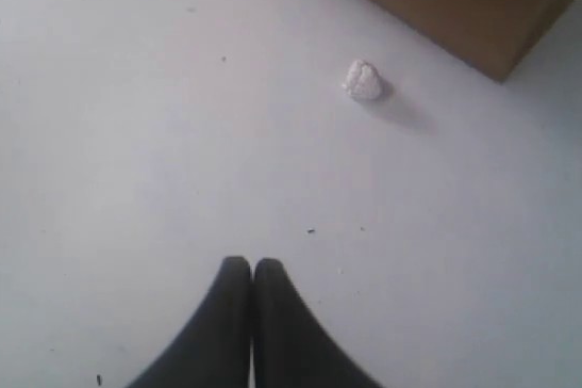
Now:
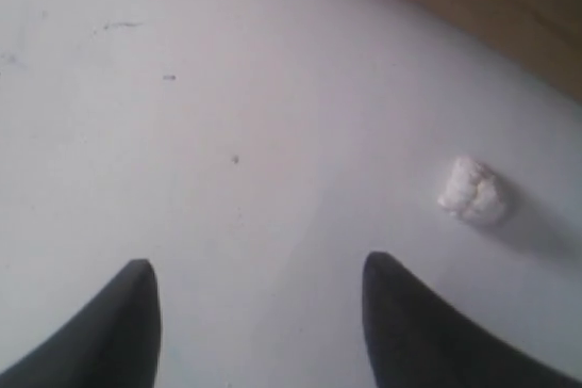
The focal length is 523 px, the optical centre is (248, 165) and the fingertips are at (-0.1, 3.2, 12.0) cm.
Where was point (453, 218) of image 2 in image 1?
[349, 96]
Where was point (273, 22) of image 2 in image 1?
out of view
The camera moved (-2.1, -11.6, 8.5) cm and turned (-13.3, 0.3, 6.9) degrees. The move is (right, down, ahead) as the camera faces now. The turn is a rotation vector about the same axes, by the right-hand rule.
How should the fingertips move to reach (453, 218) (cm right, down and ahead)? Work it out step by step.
Same point in image 1: (349, 96)
Lens distortion: small
Without the rotation = (349, 96) rotated by (13.3, -0.3, -6.9) degrees = (335, -46)
Shift in y = -46 - 218 = -264 px
Pixels from centre = -46 - 165 = -211 px
Depth = (focal length · move down - pixels from centre · move ahead) / shift = (523 · (-11.6) - (-211) · 8.5) / (-264) = (-6066.8 - (-1793.5)) / (-264) = -4273.3 / (-264) = 16.2 cm
Right of the camera = (x - centre x) · depth / focal length = (453 - 248) · 16.2 / 523 = 6.3 cm
Down from the camera = (y - centre y) · depth / focal length = (218 - 165) · 16.2 / 523 = 1.6 cm
From the fingertips = (right, down, depth) - fingertips = (6.3, 1.6, 16.2) - (-0.1, 3.2, 12.0) = (6.4, -1.6, 4.2) cm
Between the fingers? no
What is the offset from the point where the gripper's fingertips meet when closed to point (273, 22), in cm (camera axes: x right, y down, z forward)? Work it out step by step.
Same point in image 1: out of view, so can't triangulate
Depth ≈ 17.3 cm
Right of the camera = (x - centre x) · depth / focal length = (273 - 248) · 17.3 / 523 = 0.8 cm
Down from the camera = (y - centre y) · depth / focal length = (22 - 165) · 17.3 / 523 = -4.7 cm
From the fingertips = (right, down, depth) - fingertips = (0.8, -4.7, 17.3) - (-0.1, 3.2, 12.0) = (0.9, -7.9, 5.3) cm
Between the fingers? no
